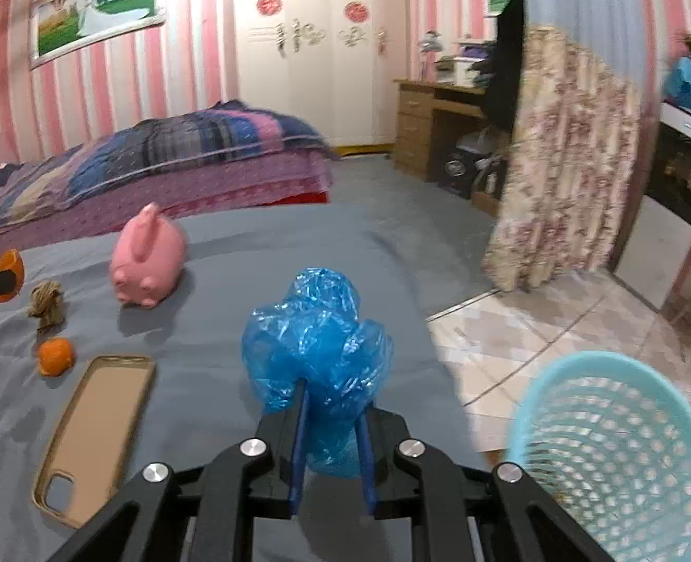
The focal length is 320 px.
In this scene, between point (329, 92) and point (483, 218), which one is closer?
point (483, 218)

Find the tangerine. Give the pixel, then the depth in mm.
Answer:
(56, 356), 193 mm

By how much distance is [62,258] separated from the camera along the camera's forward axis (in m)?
0.35

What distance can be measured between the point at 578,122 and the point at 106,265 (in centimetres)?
124.6

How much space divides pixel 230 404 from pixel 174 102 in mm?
3112

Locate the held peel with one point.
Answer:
(18, 267)

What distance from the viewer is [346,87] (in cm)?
244.4

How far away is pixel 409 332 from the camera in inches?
10.30

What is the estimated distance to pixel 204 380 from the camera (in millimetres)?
212

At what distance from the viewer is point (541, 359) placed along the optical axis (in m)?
0.87

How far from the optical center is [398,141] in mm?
2353

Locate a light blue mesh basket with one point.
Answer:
(528,404)

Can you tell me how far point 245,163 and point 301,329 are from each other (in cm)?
113.7

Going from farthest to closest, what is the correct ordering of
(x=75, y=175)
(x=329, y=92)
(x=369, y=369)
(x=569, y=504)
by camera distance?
(x=329, y=92)
(x=75, y=175)
(x=569, y=504)
(x=369, y=369)

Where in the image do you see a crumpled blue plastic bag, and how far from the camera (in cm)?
(317, 347), 11.2 cm

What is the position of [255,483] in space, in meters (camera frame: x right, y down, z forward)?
(-0.021, 0.048, 0.063)

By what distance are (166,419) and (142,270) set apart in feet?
0.46

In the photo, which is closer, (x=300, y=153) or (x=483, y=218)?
(x=300, y=153)

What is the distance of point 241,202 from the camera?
1174 mm

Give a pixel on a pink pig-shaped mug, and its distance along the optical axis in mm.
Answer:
(149, 266), 254 mm

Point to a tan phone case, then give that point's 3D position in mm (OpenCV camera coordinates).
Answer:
(94, 425), at (-184, 103, 165)

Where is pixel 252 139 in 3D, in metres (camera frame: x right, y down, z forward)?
(-0.339, -0.530, 1.081)

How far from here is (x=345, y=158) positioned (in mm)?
2736
